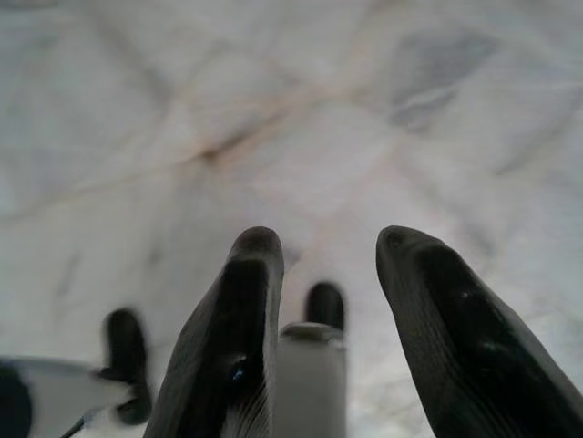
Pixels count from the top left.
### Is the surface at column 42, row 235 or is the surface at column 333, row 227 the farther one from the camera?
surface at column 42, row 235

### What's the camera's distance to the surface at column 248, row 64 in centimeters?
77.0

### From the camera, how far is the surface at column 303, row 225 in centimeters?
66.2

